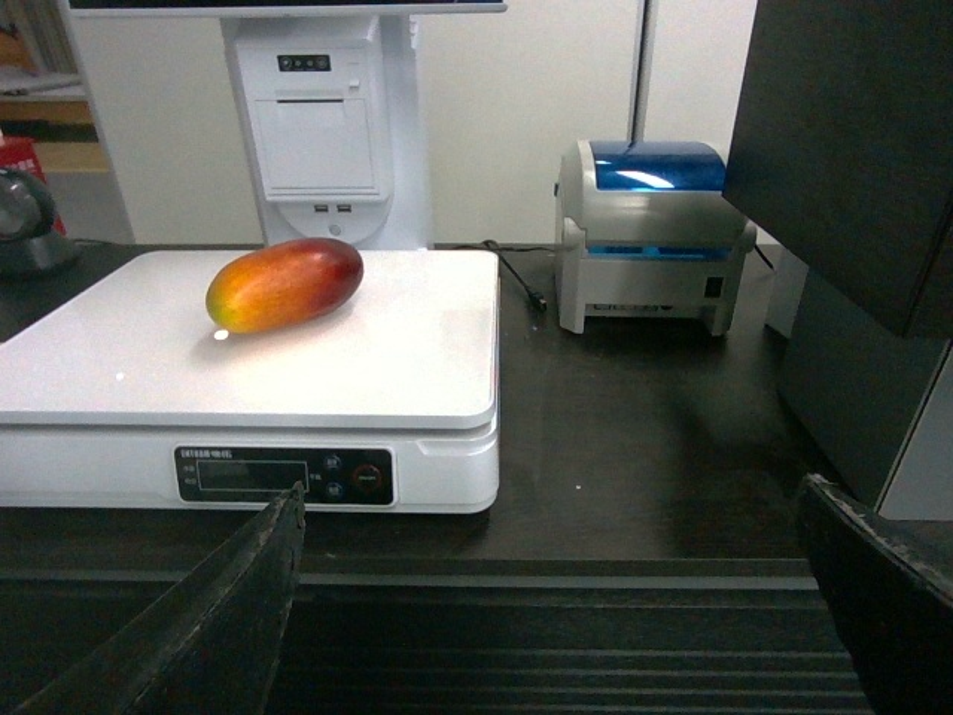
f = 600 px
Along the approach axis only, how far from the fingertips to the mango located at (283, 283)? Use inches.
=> 11.9
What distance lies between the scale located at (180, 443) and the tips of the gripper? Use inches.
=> 12.3
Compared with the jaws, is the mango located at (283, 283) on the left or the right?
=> left
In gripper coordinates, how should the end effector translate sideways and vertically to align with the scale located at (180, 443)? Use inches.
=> 7.6 left / 5.6 down
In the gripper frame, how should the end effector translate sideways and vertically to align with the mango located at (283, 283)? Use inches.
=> 6.0 left / 3.3 down
